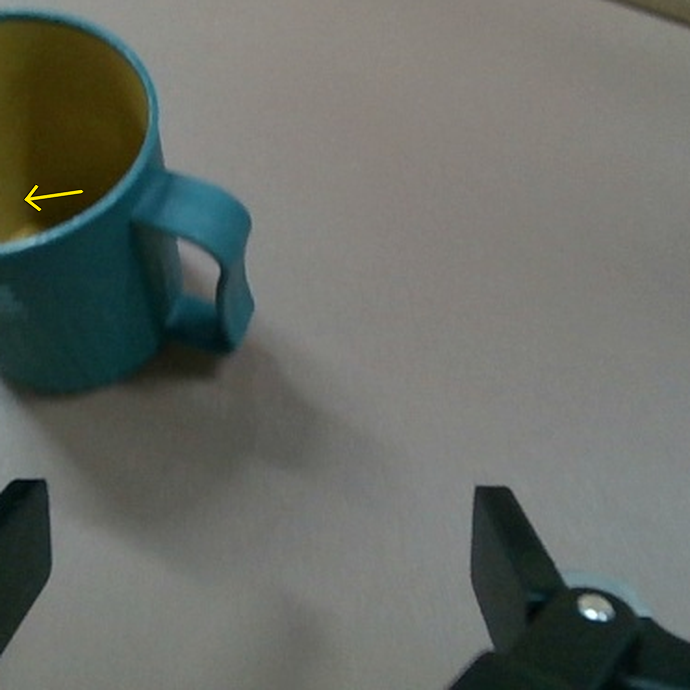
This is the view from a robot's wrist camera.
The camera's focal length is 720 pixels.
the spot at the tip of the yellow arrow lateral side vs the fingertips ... Left
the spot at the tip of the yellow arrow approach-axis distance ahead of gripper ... 108 mm
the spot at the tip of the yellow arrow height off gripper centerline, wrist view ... 73 mm up
